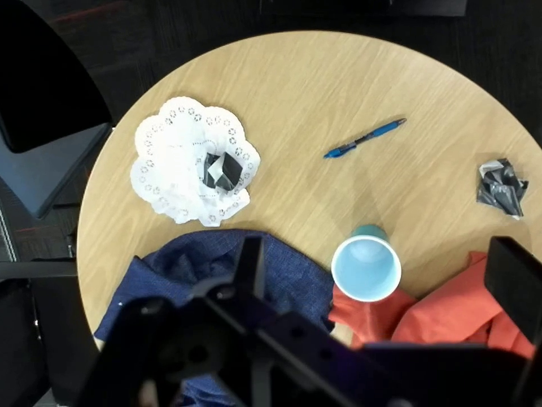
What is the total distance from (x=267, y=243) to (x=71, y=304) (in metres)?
0.726

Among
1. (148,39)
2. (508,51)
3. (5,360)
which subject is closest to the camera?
(5,360)

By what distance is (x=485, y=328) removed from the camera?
66.7 centimetres

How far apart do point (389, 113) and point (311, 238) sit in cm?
24.6

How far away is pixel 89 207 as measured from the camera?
0.788 meters

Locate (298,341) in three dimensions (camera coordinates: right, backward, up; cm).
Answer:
(0.6, -8.8, -3.0)

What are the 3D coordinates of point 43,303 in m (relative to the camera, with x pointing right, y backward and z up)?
(-0.624, -1.178, -0.274)

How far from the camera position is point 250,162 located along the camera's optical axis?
70.2 centimetres

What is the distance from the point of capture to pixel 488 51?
53.07 inches

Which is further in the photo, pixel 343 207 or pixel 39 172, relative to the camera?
pixel 39 172

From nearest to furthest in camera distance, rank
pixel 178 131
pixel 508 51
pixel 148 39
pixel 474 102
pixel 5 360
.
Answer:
pixel 474 102 → pixel 178 131 → pixel 5 360 → pixel 508 51 → pixel 148 39

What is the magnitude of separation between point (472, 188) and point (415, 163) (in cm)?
9.9

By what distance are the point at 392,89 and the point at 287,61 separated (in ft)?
0.568

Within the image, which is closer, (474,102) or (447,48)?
(474,102)

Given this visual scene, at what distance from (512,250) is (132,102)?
1695 mm

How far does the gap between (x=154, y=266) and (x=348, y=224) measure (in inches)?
13.17

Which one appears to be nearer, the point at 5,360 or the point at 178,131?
the point at 178,131

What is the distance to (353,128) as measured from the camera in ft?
2.177

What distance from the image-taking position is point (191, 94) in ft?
2.328

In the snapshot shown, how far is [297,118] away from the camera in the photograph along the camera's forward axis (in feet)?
2.232

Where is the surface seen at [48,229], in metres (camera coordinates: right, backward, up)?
(-0.890, -1.725, -0.106)

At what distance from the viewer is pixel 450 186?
653 millimetres

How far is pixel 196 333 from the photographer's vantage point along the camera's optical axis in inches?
4.45
